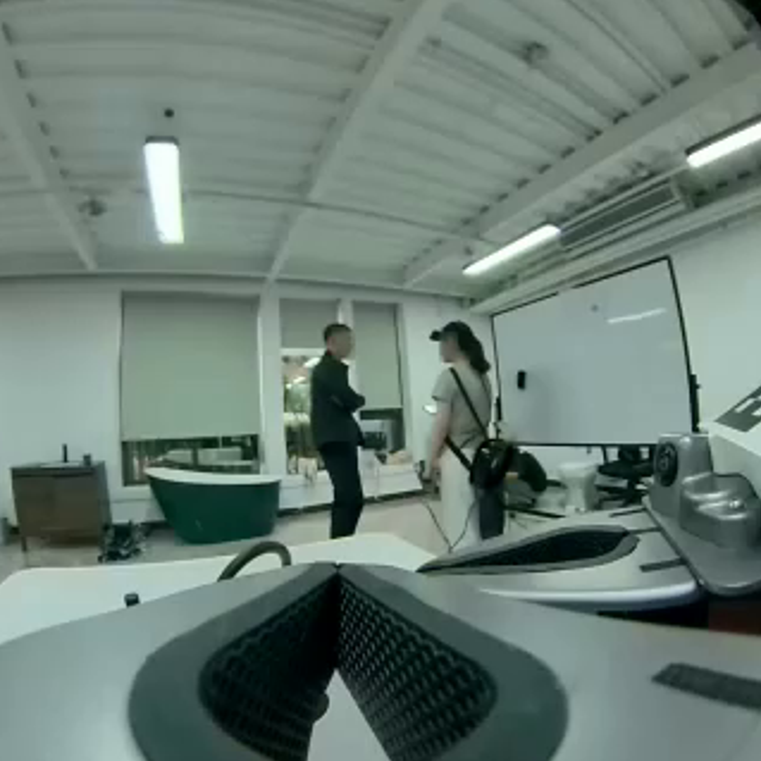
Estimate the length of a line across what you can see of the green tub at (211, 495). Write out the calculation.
Actual size ≈ 107.0 cm
Opposite edges: (158, 503), (277, 512)
Size in the image = sqrt((277 - 158)^2 + (512 - 503)^2) = 119 px
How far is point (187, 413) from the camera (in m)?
3.734
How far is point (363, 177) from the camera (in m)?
2.540
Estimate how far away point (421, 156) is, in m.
2.289
